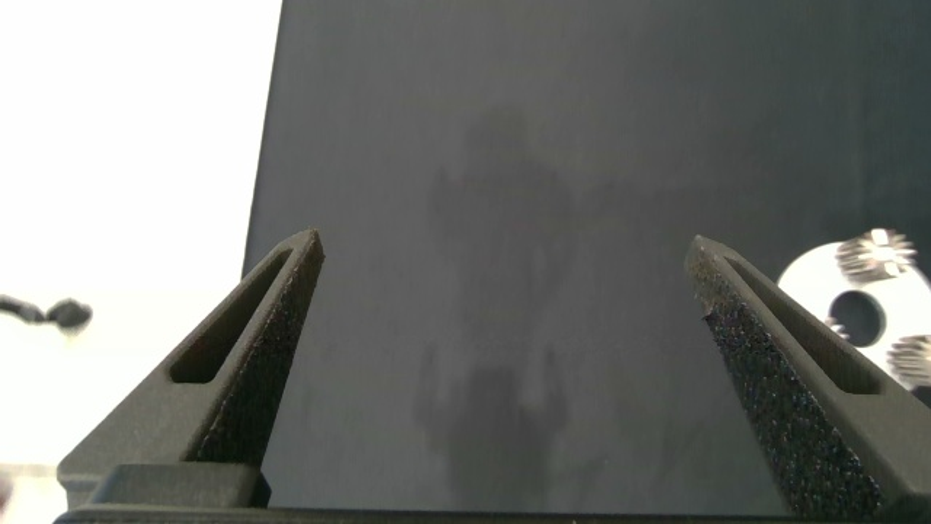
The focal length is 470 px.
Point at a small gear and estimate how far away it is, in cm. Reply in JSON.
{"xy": [877, 253], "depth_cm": 40.2}
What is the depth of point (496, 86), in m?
0.49
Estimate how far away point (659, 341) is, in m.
0.44
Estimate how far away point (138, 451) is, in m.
0.07
